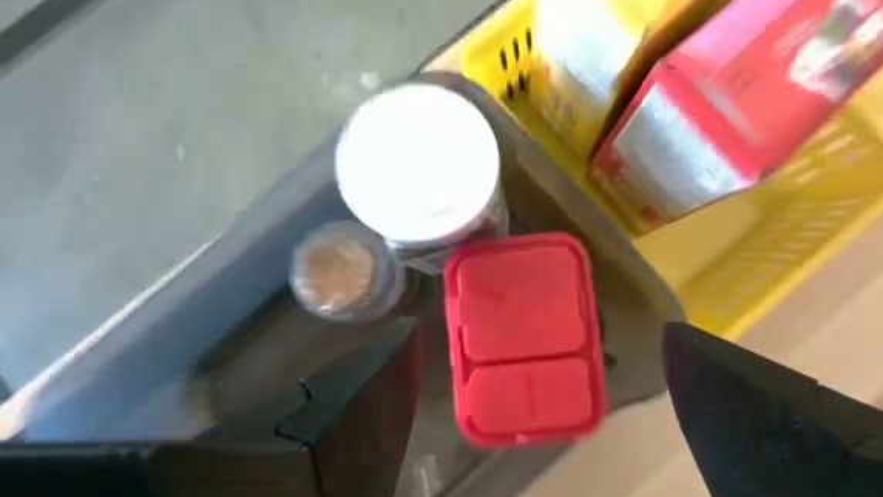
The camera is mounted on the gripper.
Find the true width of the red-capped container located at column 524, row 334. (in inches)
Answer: 1.9 inches
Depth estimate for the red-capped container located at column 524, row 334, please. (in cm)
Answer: 16.0 centimetres
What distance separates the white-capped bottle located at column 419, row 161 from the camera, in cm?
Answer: 13.9 centimetres
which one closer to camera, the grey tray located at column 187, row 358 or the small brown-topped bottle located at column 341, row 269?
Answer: the small brown-topped bottle
